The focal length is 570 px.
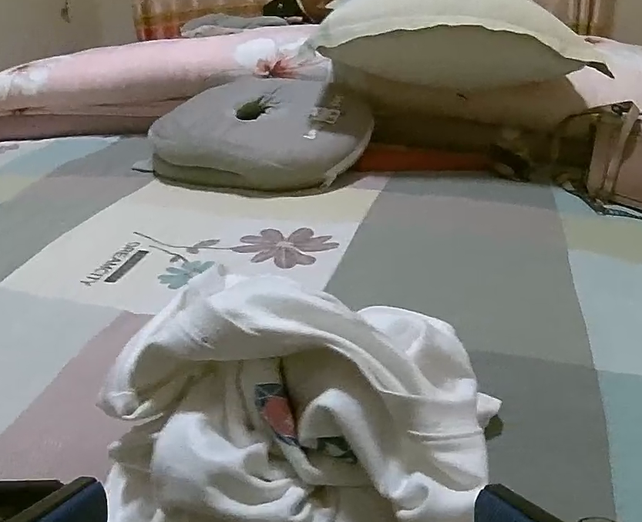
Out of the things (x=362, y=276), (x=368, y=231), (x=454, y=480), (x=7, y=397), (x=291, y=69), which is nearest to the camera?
(x=454, y=480)

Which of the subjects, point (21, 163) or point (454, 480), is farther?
point (21, 163)

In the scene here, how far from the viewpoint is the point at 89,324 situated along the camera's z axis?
0.48 metres

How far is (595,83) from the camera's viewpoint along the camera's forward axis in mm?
853

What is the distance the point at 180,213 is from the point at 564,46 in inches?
22.62

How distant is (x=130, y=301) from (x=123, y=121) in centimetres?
73.1

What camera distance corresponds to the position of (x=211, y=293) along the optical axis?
0.896ft

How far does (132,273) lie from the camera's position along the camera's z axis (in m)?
0.57

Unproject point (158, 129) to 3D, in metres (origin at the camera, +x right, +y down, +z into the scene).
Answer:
(-0.239, -0.203, 0.827)

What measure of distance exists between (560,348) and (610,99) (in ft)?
1.97

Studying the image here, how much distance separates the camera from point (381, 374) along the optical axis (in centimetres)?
24.6

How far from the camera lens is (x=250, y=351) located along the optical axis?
25.9 cm

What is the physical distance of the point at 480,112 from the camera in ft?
2.95

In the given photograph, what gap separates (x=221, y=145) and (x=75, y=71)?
0.59 metres

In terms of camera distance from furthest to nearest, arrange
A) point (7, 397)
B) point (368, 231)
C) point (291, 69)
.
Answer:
point (291, 69)
point (368, 231)
point (7, 397)

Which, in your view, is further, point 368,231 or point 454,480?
point 368,231

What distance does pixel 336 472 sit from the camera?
25.9 cm

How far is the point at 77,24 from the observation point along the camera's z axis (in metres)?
2.59

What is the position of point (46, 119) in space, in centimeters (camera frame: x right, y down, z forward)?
(-61.2, -34.3, 118.1)

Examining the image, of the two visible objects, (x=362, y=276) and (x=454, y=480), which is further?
(x=362, y=276)

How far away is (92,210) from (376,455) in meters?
0.62

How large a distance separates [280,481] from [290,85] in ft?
2.60

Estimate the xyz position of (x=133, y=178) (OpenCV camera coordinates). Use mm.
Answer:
(-286, -134, 856)
